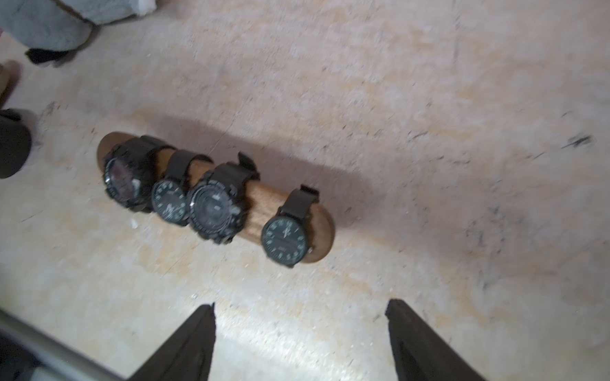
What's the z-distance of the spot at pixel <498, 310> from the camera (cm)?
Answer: approx. 24.2 cm
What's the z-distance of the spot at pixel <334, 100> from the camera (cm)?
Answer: approx. 31.0 cm
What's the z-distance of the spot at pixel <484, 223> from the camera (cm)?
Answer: approx. 26.0 cm
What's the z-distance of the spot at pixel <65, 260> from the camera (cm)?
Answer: approx. 30.6 cm
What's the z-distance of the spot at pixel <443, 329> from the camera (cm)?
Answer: approx. 24.4 cm
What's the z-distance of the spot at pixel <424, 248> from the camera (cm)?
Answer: approx. 26.1 cm
